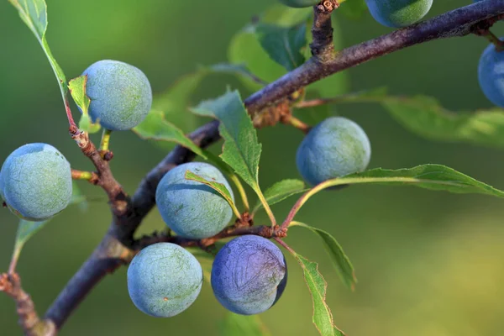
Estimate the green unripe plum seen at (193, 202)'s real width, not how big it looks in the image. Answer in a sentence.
It's about 1.4 cm across.

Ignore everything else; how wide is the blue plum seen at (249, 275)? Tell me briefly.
roughly 1.4 cm

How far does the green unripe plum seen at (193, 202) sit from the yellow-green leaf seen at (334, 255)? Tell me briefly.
Roughly 3.1 cm.

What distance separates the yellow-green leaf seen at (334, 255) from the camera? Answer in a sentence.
It's about 15.5 cm away.

